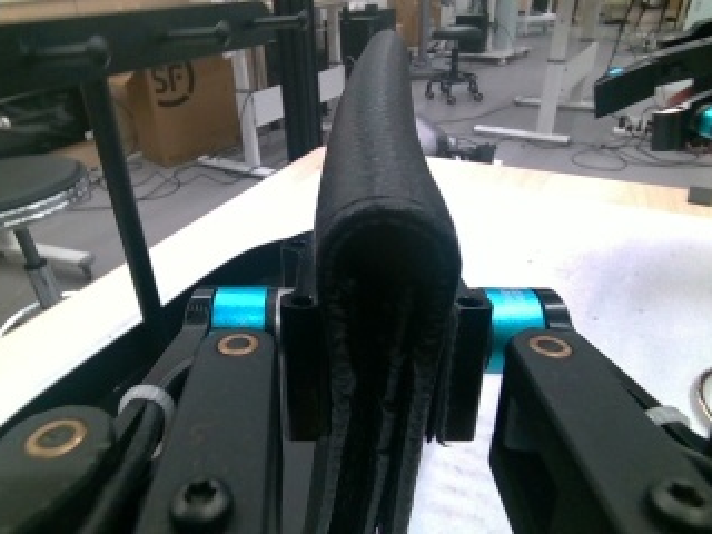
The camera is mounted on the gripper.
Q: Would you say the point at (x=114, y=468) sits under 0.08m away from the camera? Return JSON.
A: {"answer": true}
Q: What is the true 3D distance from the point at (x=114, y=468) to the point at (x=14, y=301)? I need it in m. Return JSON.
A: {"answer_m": 1.75}
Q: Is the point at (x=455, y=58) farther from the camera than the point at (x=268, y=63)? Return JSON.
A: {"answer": true}
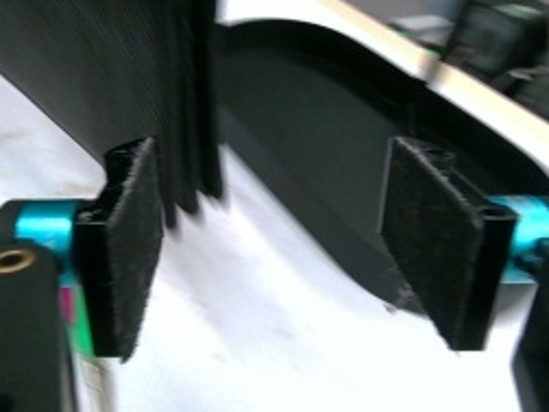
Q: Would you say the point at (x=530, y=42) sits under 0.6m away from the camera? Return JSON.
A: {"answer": false}
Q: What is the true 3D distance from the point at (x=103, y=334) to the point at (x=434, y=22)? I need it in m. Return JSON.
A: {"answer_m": 2.14}
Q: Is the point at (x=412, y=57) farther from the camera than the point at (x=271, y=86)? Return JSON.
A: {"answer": true}
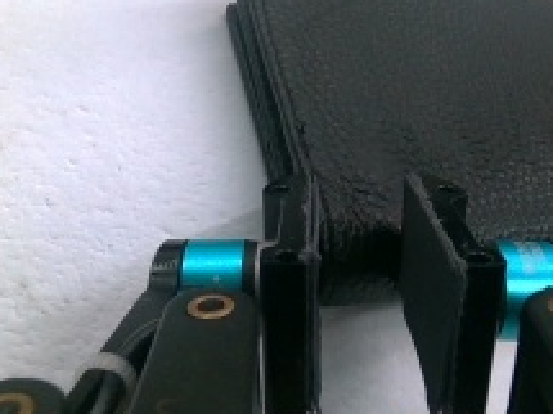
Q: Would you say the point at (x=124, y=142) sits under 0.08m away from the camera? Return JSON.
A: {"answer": false}
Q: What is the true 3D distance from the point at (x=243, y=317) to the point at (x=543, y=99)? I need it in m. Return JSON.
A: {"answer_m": 0.11}
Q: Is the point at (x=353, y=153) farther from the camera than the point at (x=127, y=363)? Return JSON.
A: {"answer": true}
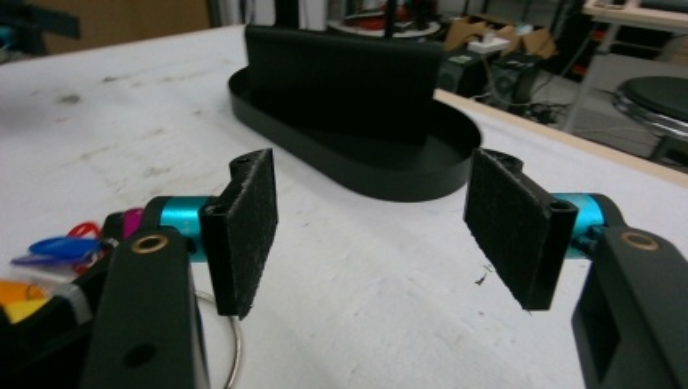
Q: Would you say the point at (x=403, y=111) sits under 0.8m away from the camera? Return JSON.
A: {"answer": true}
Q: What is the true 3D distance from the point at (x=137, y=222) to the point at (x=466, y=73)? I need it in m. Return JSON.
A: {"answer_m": 1.54}
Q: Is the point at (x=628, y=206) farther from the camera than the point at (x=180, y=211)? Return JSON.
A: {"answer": true}
